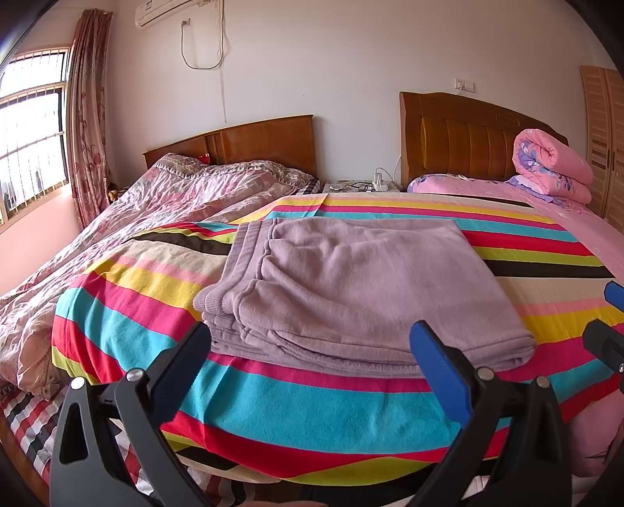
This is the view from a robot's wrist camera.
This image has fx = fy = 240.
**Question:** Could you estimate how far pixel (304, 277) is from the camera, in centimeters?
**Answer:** 24.2 centimetres.

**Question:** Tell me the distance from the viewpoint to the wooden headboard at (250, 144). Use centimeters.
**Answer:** 155.2 centimetres.

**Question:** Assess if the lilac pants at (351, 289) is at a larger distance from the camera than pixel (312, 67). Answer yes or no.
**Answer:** No.

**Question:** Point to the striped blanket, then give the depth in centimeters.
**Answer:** (129, 304), 26.6 centimetres

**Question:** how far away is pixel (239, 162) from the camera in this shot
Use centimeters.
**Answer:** 162.4 centimetres.

